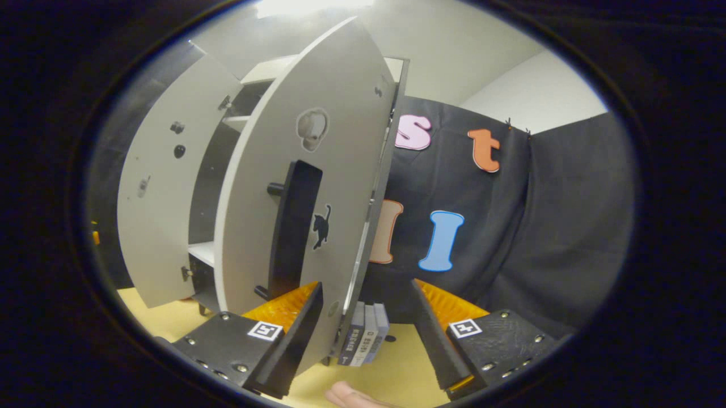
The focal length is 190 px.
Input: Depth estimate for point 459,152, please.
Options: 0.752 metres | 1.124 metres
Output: 0.752 metres
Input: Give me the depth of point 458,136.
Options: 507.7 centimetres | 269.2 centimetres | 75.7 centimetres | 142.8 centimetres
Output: 75.7 centimetres
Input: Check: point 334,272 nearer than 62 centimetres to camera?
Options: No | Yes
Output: Yes
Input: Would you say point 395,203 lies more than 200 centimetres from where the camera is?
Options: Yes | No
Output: No
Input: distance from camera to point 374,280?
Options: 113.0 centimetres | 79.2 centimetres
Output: 79.2 centimetres
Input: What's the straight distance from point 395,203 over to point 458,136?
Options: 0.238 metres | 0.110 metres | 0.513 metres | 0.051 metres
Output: 0.513 metres
